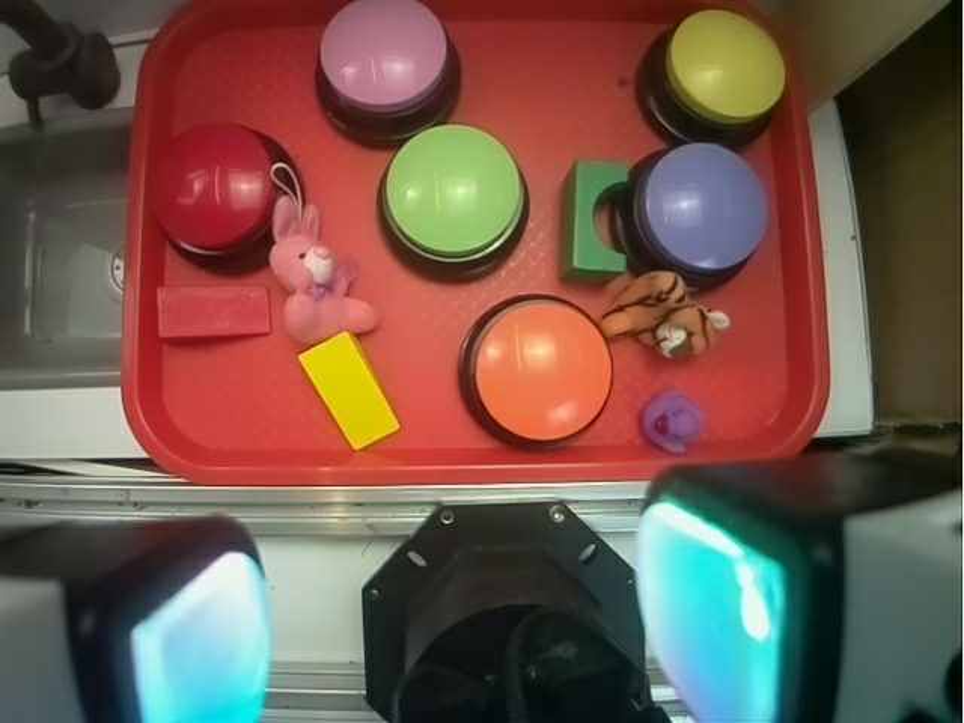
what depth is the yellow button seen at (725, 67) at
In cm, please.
27.0cm
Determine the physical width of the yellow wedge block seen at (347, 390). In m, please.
0.031m
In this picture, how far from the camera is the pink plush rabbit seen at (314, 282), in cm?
25.2cm
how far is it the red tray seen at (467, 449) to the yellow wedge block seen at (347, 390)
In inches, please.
3.0in
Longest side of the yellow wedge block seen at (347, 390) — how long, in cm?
6.3cm
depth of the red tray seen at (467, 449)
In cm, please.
28.6cm
